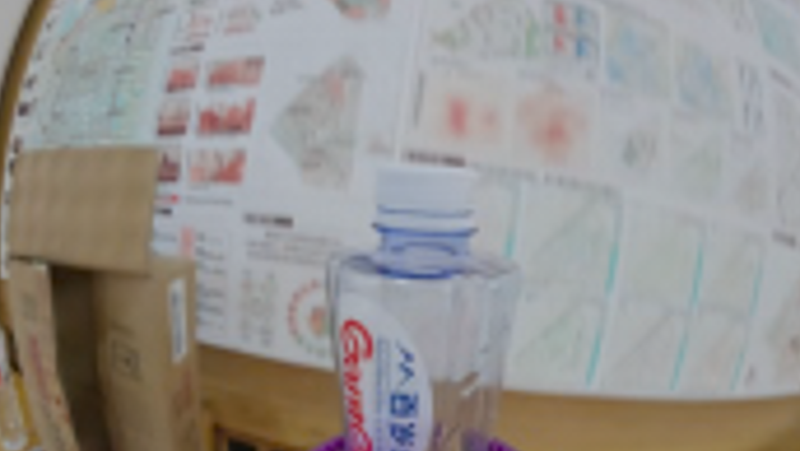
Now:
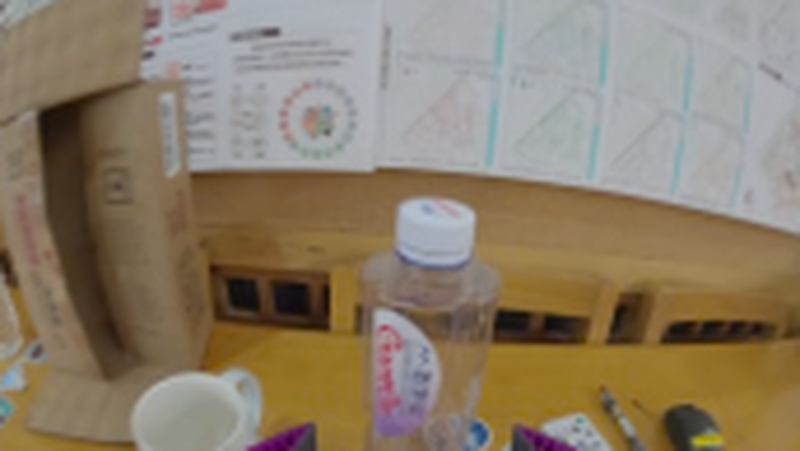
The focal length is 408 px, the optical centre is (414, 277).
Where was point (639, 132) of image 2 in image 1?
[642, 336]
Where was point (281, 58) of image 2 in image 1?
[291, 250]
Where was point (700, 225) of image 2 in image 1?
[698, 411]
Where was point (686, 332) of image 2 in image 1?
out of view
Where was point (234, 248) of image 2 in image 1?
[238, 416]
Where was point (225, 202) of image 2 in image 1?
[232, 373]
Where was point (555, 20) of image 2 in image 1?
[566, 226]
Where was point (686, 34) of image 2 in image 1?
[699, 222]
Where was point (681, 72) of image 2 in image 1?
[691, 265]
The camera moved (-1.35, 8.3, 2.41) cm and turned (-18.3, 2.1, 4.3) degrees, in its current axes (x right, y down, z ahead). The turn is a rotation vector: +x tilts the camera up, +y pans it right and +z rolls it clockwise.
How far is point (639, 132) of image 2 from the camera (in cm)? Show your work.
Match in image 1: (642, 336)
Lens distortion: too large to triangulate
Depth: about 40.5 cm
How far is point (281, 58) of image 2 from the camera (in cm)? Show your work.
Match in image 1: (291, 250)
Lens distortion: too large to triangulate
Depth: about 37.4 cm
